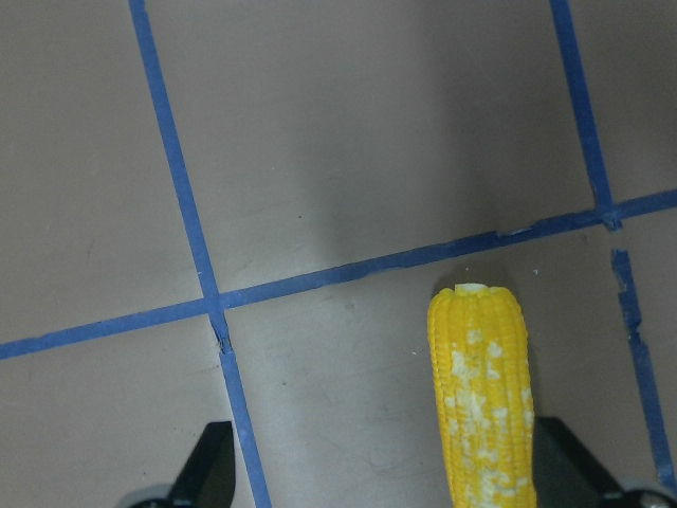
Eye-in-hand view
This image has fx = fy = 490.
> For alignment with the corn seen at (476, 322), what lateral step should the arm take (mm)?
Right: 55 millimetres
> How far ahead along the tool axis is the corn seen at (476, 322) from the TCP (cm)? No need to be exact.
9 centimetres
